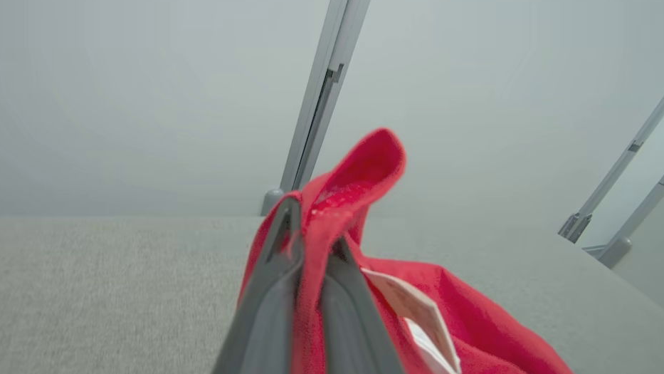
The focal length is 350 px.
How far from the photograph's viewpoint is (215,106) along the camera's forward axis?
563 millimetres

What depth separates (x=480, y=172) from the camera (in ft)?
2.997

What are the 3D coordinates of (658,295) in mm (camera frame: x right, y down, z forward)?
(930, 309, 991)

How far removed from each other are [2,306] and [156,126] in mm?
380

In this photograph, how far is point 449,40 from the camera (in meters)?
0.682

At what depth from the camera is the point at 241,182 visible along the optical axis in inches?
25.82

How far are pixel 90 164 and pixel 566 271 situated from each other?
772 millimetres

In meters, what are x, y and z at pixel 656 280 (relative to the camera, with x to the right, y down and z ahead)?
(0.928, 0.267, 0.997)

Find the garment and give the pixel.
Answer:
(485, 353)

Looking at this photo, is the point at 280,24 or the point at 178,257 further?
the point at 280,24

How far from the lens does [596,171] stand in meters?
1.112

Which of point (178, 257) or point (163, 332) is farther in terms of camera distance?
point (178, 257)

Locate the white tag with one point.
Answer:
[420, 324]

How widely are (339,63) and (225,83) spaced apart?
0.674 feet

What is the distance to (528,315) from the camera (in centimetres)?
40.0

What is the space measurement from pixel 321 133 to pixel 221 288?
1.458 feet

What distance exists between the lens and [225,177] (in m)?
0.637

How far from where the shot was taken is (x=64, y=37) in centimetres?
43.1

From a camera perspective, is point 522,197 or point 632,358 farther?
point 522,197
